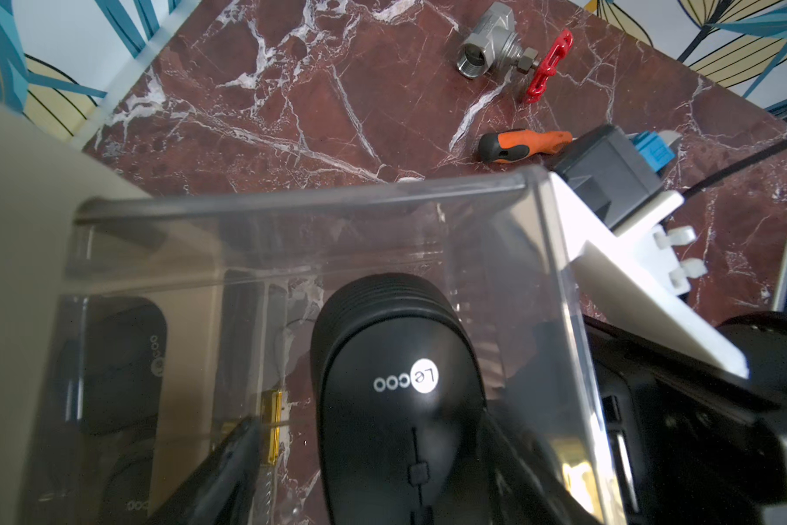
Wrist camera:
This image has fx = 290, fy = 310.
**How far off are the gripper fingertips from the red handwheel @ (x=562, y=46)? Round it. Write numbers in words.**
thirty-six centimetres

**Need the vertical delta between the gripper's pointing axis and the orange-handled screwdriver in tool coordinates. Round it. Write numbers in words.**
five centimetres up

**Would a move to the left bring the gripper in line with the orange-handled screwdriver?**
no

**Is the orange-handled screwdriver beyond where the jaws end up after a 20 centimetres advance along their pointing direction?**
yes

